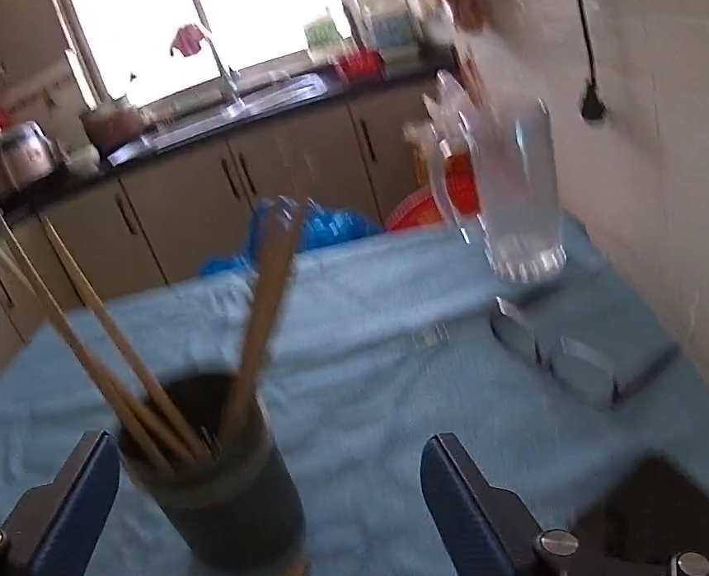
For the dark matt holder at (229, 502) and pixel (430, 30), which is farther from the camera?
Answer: pixel (430, 30)
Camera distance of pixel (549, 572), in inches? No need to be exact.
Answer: 3 inches
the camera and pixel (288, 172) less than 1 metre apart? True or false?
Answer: false
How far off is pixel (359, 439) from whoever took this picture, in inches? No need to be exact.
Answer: 13 inches
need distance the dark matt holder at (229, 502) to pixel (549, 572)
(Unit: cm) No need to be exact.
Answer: 19 centimetres
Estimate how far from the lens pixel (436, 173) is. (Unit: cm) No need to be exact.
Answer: 47 centimetres
